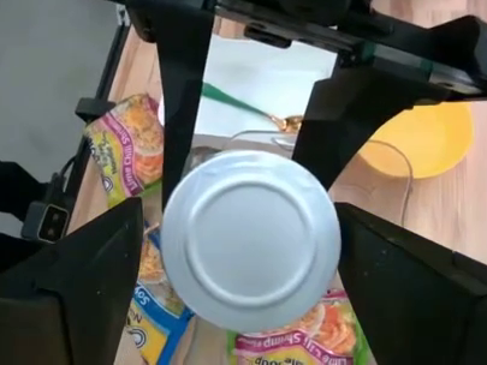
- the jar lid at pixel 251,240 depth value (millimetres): 94
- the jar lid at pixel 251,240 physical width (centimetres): 4.5
